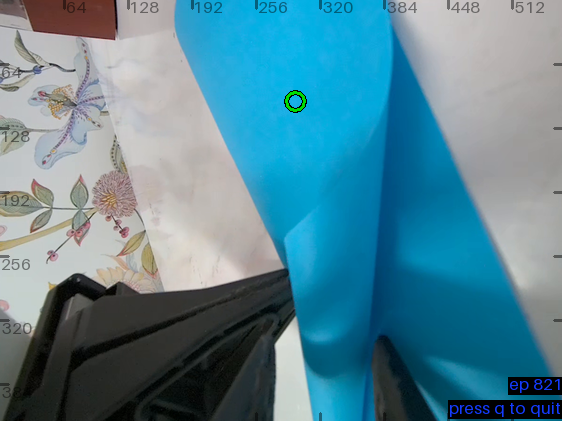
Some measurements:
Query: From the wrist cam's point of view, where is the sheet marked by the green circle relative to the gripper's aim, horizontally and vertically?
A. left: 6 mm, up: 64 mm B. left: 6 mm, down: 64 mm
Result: A.
